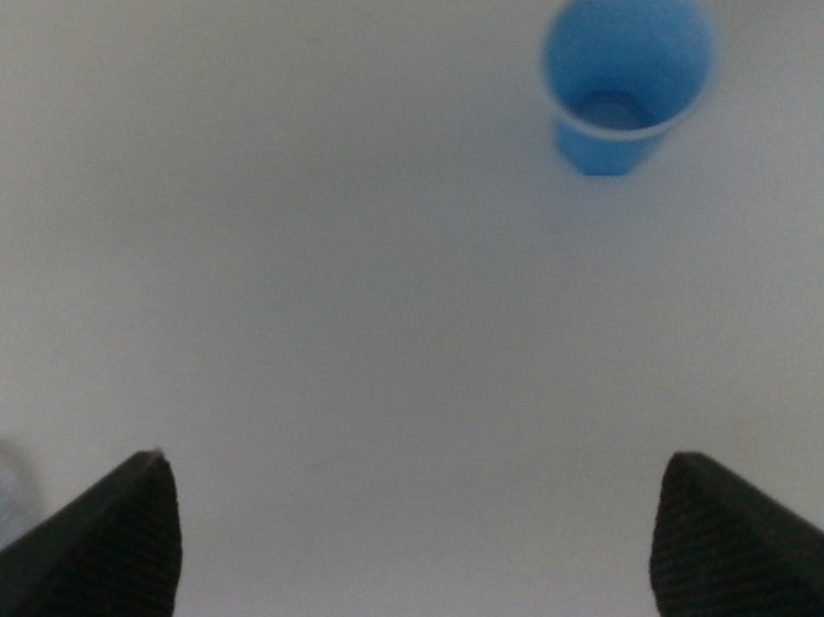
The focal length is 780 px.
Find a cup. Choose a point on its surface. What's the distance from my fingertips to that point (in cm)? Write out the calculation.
Where the fingertips would meet: pixel (410, 520), depth ~ 11.9 cm
Cup: pixel (630, 46), depth ~ 34.7 cm
Ahead = object depth - fingertip depth = 34.7 - 11.9 = 22.8 cm
Right of the fingertips ~ 11.1 cm
Down from the fingertips ~ -14.7 cm
Total distance = sqrt(ahead**2 + right**2 + down**2) = sqrt(22.8**2 + 11.1**2 + (-14.7)**2) = 29.3 cm
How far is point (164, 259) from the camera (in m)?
0.42
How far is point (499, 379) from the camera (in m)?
0.37
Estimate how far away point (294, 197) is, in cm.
41.5
